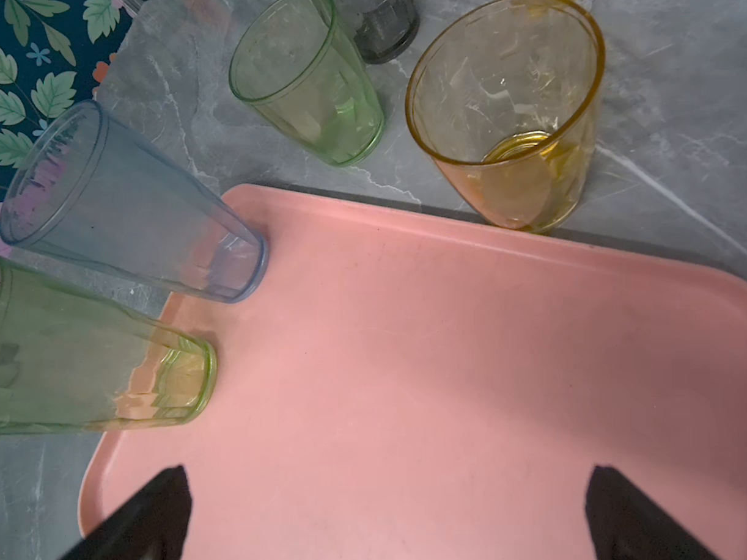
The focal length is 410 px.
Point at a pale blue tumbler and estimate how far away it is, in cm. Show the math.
Position in the image: (103, 206)
Edges: (122, 276), (159, 151)
Apparent span = √((159 - 122)² + (276 - 151)²) = 130 px
Physical span ≈ 7.2 cm
Depth = focal length × physical span / apparent span = 410 × 7.2 / 130 = 22.7 cm
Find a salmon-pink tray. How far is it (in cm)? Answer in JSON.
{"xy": [449, 361], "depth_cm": 23.0}
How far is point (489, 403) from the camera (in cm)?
21.4
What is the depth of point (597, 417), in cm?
19.1
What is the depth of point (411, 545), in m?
0.21
